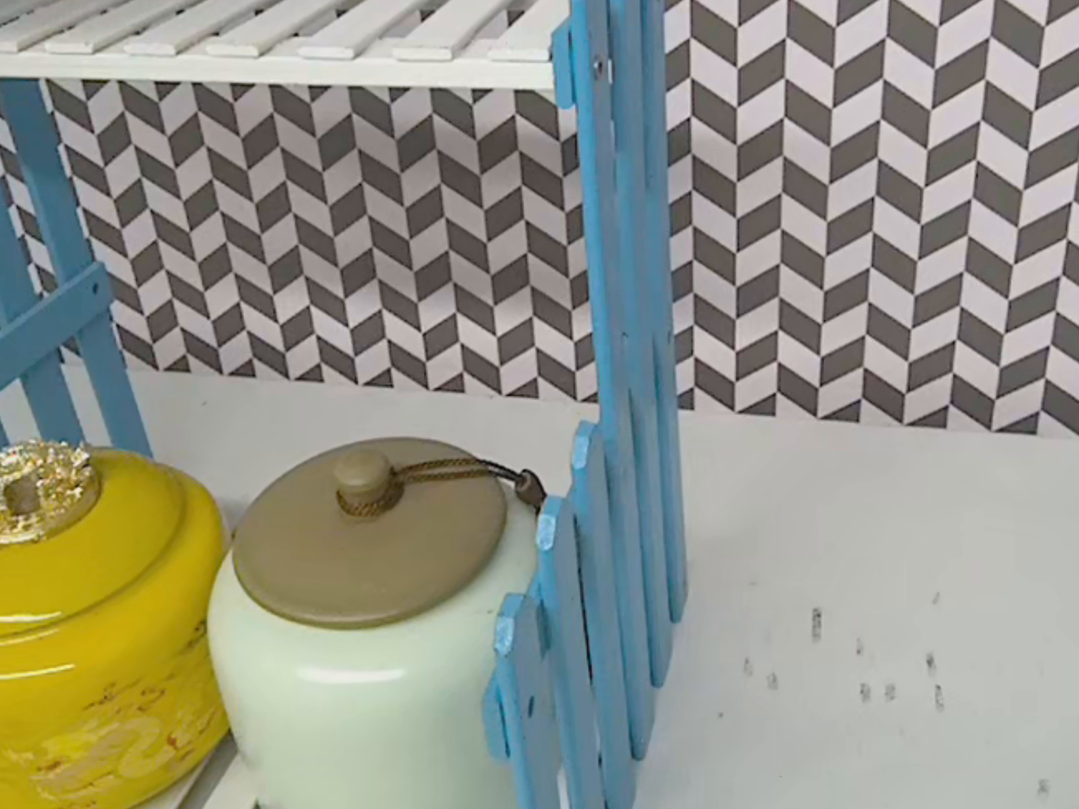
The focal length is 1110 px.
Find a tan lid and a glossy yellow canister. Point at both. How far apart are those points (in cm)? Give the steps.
Tan lid: pixel (360, 544), depth ≈ 38.1 cm
Glossy yellow canister: pixel (50, 586), depth ≈ 39.5 cm
Difference in the image plane ≈ 11.4 cm
Depth difference = 39.5 − 38.1 = 1.4 cm
Straight-line distance = √(difference in the image plane² + depth difference²) = √(11.4² + 1.4²) = 11.5 cm
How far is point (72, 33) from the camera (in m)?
0.368
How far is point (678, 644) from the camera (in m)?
0.507
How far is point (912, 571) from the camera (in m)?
0.538
